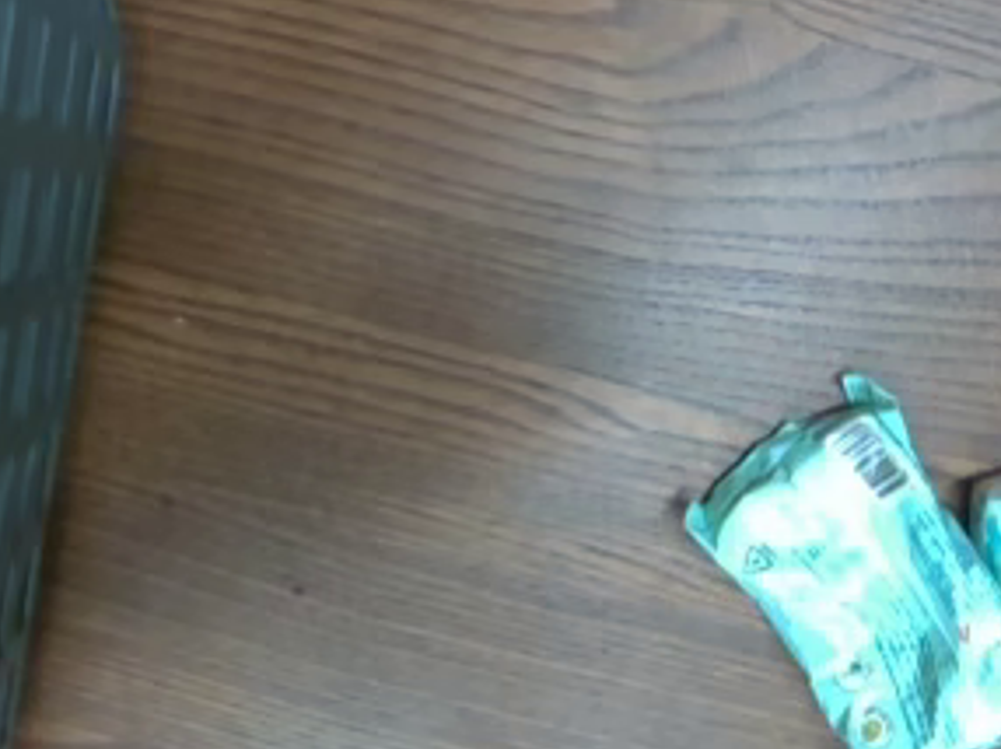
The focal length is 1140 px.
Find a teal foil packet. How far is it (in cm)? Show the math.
Pixel: (820, 519)
Edges: (770, 434), (987, 748)
Size in pixels = sqrt((987 - 770)**2 + (748 - 434)**2) = 382 px
Real size ~ 11.7 cm
Depth = focal length * real size / size in pixels = 1140 * 11.7 / 382 = 34.9 cm
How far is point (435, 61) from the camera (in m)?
0.36
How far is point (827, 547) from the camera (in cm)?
35.8
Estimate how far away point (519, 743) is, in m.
0.39
